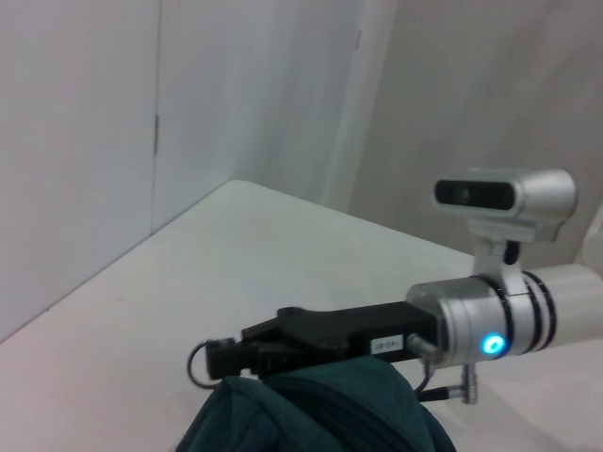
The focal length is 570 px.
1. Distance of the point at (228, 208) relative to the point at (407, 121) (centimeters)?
82.8
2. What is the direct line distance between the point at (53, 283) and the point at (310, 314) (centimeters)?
26.8
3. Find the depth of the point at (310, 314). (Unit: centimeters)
38.8
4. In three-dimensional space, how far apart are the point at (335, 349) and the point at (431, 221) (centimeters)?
125.9
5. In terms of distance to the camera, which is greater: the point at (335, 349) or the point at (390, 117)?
point at (390, 117)
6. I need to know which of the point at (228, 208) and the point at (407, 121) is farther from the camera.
point at (407, 121)
